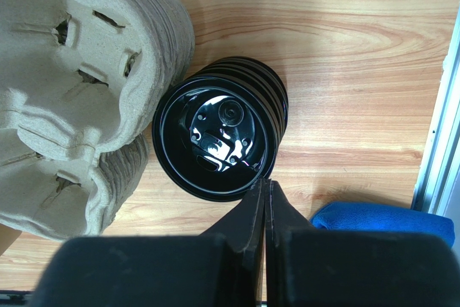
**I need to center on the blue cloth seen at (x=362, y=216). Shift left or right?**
right

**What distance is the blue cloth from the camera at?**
28.4 cm

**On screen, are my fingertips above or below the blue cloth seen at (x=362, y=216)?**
above

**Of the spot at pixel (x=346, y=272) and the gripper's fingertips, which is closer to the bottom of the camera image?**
the spot at pixel (x=346, y=272)

